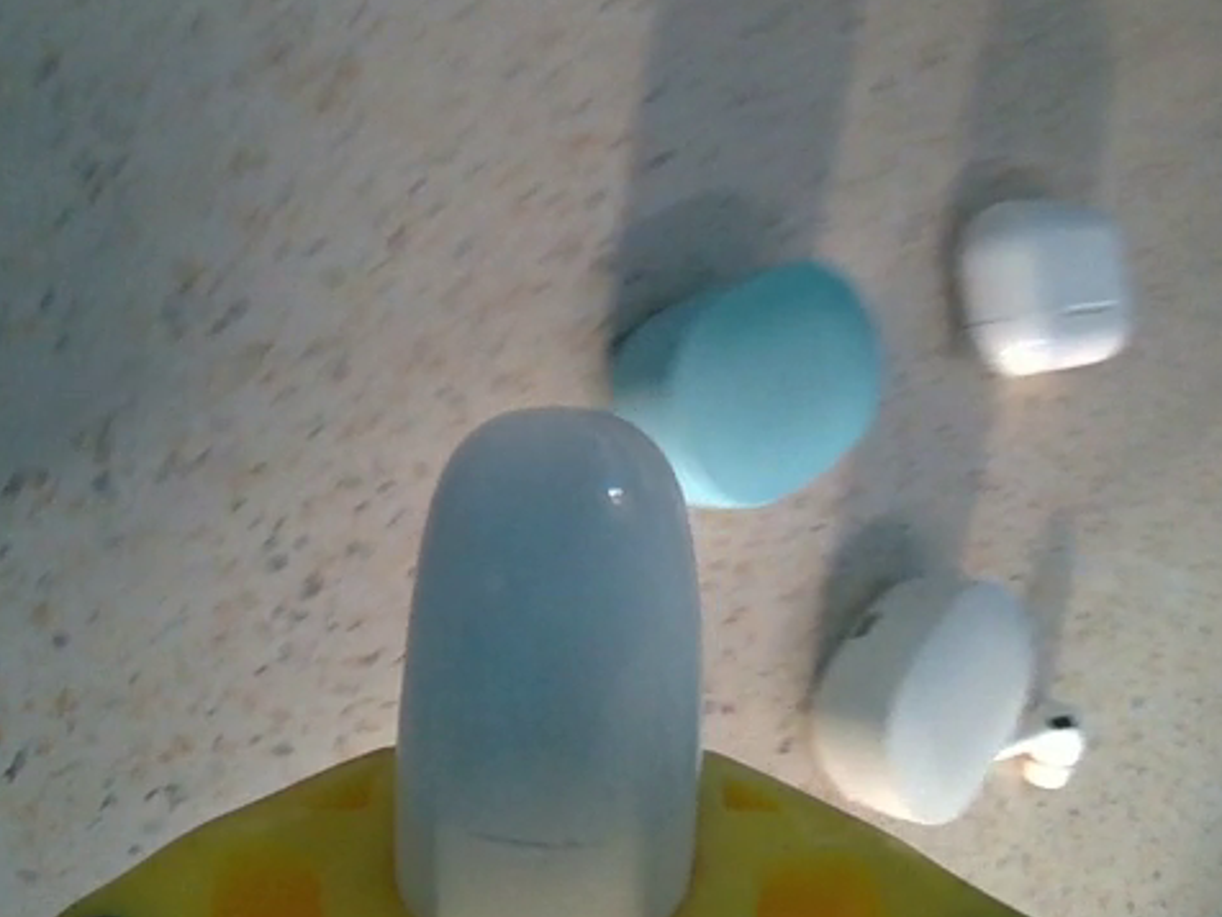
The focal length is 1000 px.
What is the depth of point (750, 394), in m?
0.181
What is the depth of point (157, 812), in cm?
14.8
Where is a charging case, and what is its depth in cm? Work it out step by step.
Location: (928, 684)
Edges: (847, 639), (1005, 745)
Apparent span = sqrt((1005 - 847)^2 + (745 - 639)^2) = 190 px
Real span ≈ 4.3 cm
Distance from the camera = focal length * real span / apparent span = 1000 * 4.3 / 190 = 22.6 cm
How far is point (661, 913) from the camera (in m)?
0.062
